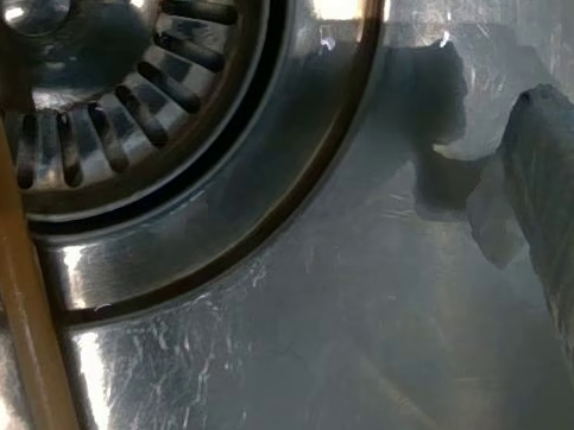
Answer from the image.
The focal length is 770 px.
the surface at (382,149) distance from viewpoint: 6.0 in
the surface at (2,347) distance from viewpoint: 5.6 in
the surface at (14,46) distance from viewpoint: 5.1 in
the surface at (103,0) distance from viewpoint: 5.1 in
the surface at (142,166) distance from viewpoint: 5.5 in
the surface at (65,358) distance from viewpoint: 5.8 in
